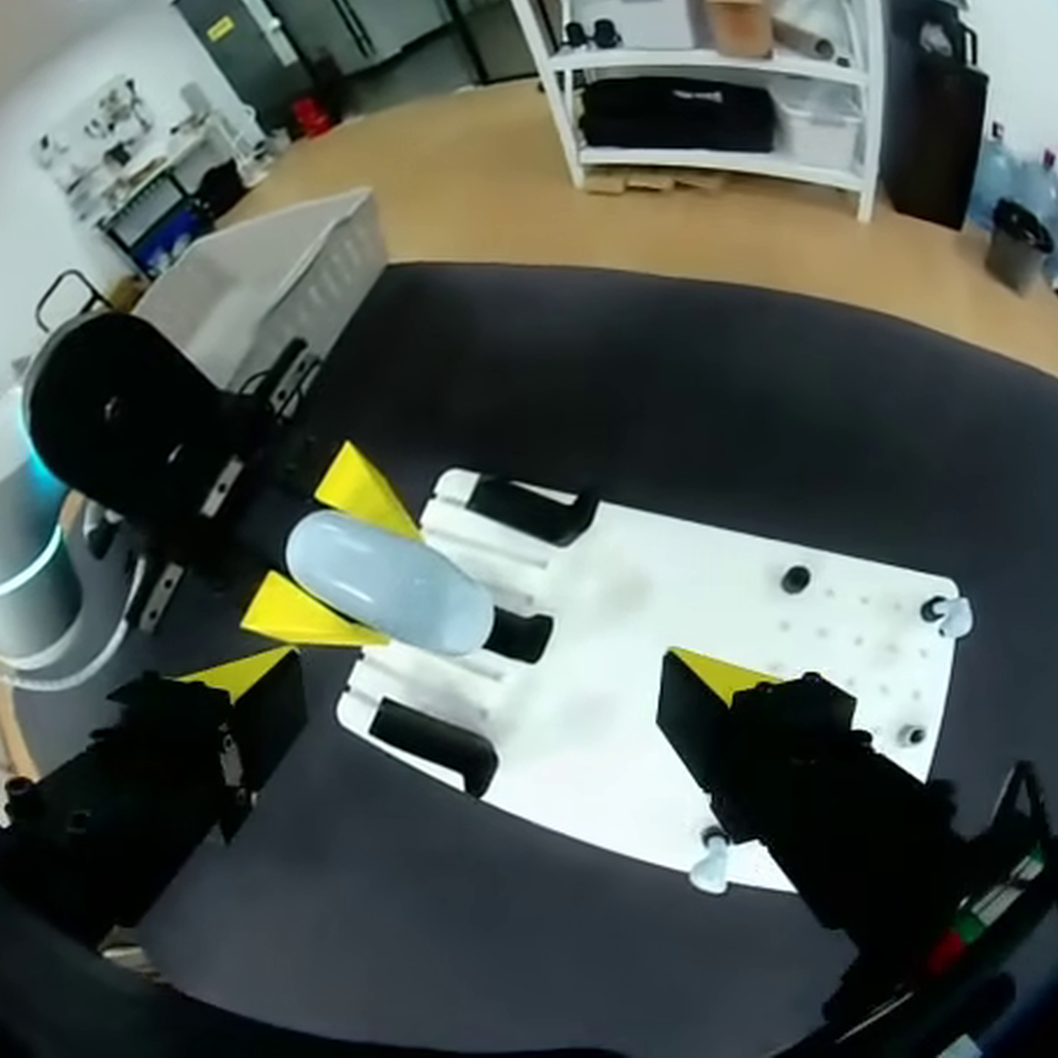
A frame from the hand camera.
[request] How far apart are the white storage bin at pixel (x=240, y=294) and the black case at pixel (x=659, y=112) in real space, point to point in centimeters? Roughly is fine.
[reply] 162 centimetres
